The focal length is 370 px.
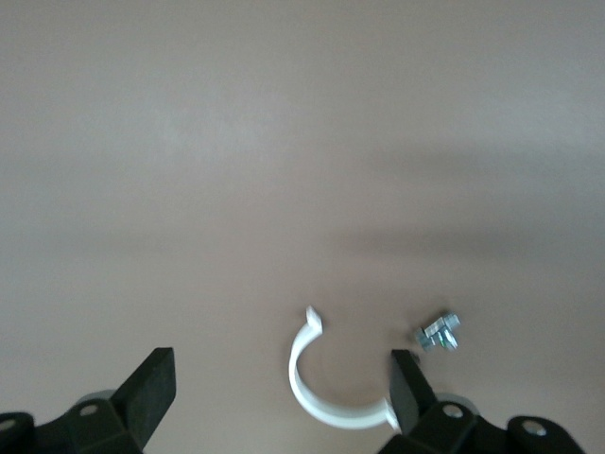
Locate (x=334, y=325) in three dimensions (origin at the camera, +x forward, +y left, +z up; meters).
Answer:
(0.495, -0.039, -0.128)

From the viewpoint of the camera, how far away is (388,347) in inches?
19.53

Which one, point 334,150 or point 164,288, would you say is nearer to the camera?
point 334,150

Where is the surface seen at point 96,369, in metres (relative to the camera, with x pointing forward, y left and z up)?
(0.543, 0.312, -0.207)

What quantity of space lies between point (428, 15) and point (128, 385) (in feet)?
1.465

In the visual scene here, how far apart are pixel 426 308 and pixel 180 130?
38.7cm

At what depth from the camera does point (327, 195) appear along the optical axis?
0.455 metres

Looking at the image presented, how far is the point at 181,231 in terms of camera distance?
18.97 inches

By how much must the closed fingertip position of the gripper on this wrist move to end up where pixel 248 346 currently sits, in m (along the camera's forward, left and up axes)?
(0.349, 0.070, -0.100)

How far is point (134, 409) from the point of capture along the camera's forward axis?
11.7 centimetres

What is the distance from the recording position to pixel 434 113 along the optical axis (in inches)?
16.65

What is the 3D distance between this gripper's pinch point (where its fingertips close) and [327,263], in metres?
0.314

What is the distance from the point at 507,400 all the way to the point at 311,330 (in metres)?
0.290

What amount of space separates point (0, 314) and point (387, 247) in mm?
565

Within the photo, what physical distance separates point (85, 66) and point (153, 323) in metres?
0.345

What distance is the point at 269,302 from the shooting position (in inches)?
19.47

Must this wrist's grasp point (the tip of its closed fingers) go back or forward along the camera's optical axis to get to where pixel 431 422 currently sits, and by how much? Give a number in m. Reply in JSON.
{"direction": "back", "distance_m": 0.064}

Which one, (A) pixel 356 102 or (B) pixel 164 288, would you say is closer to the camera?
(A) pixel 356 102

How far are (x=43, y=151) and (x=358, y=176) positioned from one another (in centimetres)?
40.7

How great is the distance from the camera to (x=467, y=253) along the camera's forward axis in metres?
0.458

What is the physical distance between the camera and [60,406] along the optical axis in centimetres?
56.4

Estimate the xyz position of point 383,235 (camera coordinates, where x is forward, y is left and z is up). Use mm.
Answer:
(461, -98, -6)

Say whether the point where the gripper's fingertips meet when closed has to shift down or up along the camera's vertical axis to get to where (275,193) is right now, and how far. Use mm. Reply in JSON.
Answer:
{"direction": "up", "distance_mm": 109}

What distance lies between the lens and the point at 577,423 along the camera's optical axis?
49.9 centimetres

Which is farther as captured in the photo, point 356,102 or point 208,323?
point 208,323
